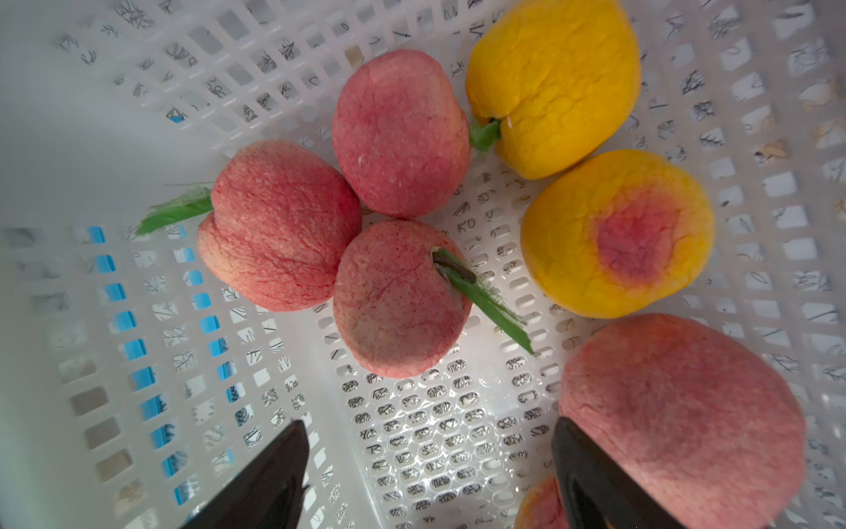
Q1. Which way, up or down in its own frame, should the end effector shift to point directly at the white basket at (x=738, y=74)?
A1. up

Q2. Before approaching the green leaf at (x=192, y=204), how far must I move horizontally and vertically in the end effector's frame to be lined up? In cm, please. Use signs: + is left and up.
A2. 10, 6

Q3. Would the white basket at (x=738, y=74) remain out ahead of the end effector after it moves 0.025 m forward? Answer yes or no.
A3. yes

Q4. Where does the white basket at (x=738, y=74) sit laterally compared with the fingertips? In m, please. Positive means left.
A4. -0.10

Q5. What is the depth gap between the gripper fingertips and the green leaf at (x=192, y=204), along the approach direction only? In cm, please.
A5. 5

